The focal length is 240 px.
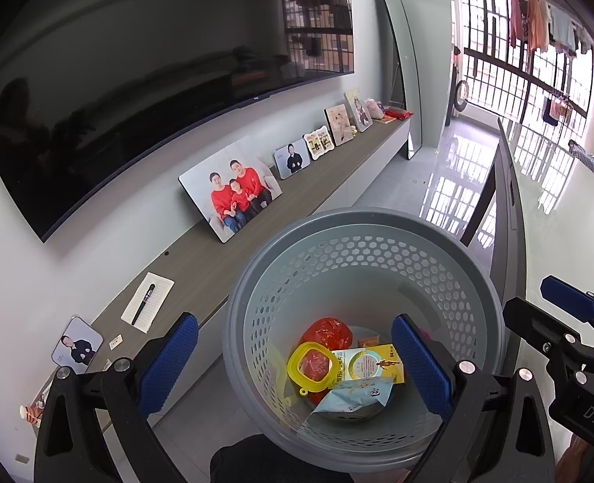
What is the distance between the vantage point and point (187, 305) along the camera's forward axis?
1.886 ft

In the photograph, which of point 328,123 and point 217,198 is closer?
point 217,198

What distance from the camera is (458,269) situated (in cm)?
22.1

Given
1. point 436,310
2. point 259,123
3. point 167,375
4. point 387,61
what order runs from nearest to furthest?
point 167,375 → point 436,310 → point 259,123 → point 387,61

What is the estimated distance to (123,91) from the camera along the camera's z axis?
358 mm

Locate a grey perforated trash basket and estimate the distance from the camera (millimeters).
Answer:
[374, 236], 284 millimeters

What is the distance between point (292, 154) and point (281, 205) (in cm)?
23.9

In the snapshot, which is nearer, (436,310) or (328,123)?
(436,310)

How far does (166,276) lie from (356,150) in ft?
3.129

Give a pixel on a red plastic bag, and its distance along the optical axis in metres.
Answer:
(329,332), 0.364 metres

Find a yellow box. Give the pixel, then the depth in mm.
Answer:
(374,364), 299 mm

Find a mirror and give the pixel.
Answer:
[403, 63]

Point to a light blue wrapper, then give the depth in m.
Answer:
(354, 395), 0.253 m

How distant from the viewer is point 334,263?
0.314 meters

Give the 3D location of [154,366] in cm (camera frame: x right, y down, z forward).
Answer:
(-4.8, 4.2, 6.3)

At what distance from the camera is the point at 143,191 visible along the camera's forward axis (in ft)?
1.905

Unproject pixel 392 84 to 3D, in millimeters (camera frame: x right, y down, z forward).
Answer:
(766, -1261, 1527)

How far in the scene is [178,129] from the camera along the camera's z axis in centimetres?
52.2

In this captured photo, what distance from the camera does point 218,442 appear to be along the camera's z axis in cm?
56.8

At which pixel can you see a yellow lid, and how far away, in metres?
(313, 364), 0.332 metres

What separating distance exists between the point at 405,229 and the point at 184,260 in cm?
63.0

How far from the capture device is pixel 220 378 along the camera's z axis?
728mm

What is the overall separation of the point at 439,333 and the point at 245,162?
0.721 metres
